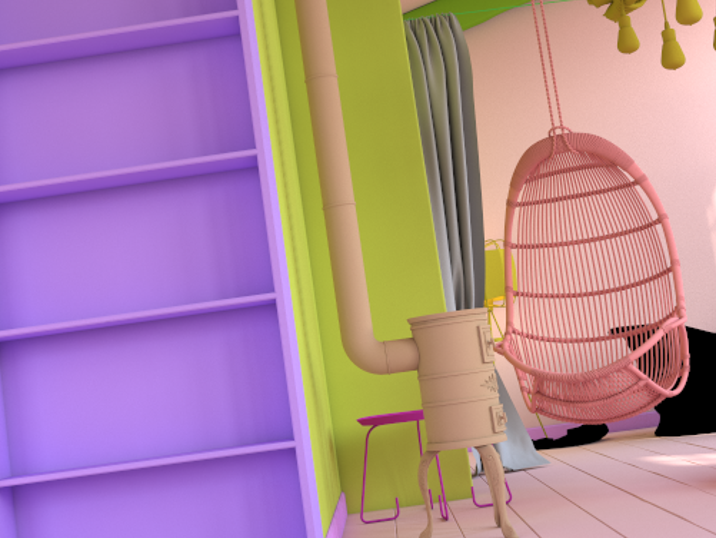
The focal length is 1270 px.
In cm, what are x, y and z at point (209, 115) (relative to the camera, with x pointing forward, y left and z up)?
(434, 51, 53)

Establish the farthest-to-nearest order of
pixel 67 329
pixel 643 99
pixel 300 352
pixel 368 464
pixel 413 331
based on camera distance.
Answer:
pixel 643 99 > pixel 368 464 > pixel 413 331 > pixel 300 352 > pixel 67 329

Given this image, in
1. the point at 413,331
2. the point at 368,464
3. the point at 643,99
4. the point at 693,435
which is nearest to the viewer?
the point at 413,331

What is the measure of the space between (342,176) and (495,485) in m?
1.27

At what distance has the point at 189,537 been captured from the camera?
4220 millimetres

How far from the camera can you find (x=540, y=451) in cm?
851

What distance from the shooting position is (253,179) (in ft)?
14.2

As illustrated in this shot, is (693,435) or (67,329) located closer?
(67,329)

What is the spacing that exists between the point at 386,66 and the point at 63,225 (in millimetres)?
2483

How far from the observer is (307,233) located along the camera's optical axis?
247 inches

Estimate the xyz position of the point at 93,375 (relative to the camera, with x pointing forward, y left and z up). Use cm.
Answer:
(427, 89, -36)

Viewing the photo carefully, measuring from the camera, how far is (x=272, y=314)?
428 centimetres

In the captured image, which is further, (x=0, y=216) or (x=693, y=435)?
(x=693, y=435)

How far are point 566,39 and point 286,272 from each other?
5.92m

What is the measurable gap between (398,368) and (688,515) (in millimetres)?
1147

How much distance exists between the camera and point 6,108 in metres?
4.36

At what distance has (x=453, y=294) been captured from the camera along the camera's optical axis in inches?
296

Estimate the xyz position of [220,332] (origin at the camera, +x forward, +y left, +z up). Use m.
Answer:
(4.27, 0.46, -0.21)

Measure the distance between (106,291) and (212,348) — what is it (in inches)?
16.2

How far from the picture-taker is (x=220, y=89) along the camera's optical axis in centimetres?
434

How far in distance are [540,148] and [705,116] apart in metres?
4.17

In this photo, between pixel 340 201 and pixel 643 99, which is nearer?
pixel 340 201

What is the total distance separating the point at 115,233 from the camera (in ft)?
14.1
